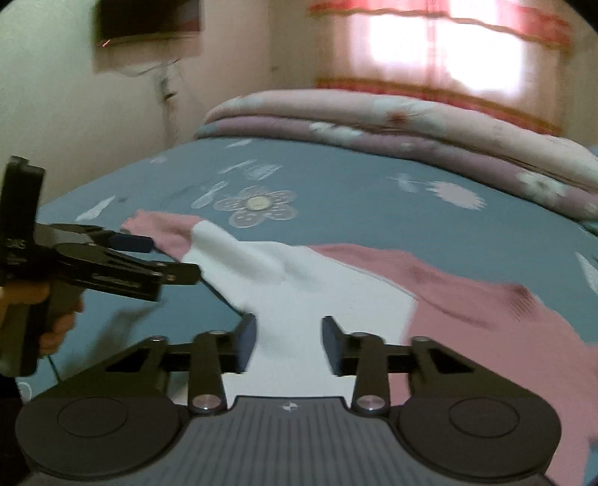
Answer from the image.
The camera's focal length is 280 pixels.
Let me know the depth of the spot at (451, 60).
Approximately 141.4 centimetres

Depth reading at the spot at (94, 165)?
Approximately 118.9 centimetres

What's the distance from my viewpoint to the spot at (233, 157)?
Approximately 83.7 centimetres

